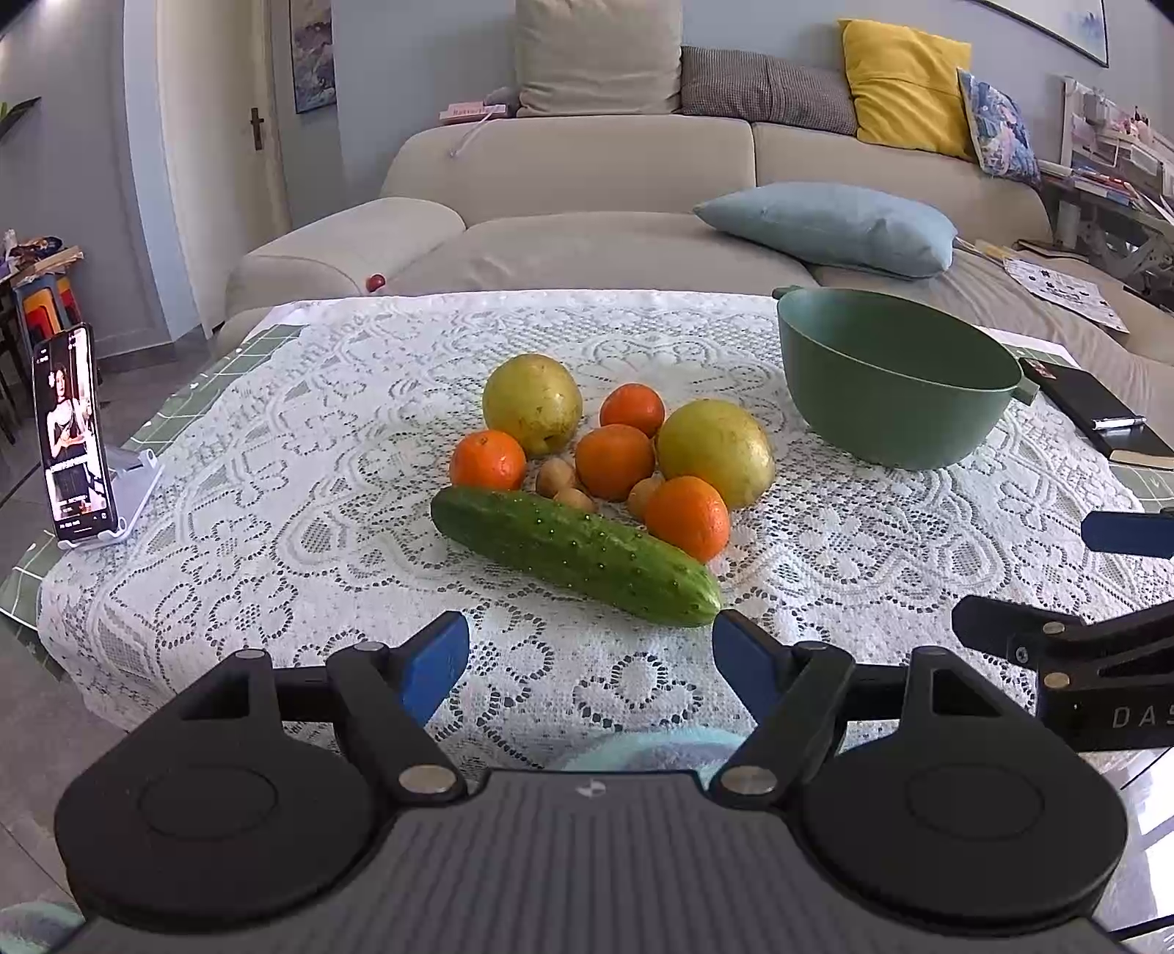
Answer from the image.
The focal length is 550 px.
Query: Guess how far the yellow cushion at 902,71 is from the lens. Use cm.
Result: 98.6 cm
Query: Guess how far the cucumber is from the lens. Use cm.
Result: 24.7 cm
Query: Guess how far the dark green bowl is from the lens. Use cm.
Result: 28.4 cm
